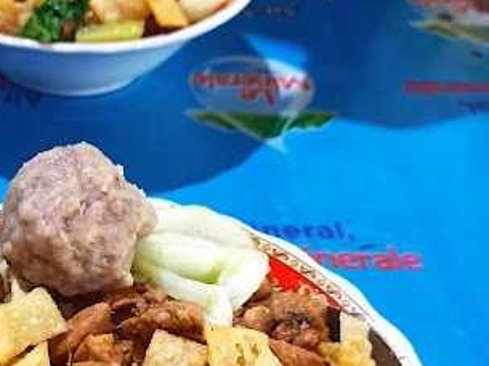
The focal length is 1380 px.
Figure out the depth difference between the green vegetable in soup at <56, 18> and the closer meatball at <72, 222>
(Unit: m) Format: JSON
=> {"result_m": 0.159}
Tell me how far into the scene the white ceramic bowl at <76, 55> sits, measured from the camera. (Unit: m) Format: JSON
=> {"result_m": 0.594}
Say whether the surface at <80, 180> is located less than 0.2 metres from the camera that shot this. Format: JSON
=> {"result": false}
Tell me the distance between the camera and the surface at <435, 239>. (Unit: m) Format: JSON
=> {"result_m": 0.586}
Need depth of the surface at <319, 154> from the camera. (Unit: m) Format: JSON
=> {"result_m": 0.628}
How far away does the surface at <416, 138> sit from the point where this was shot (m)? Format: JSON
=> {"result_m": 0.637}
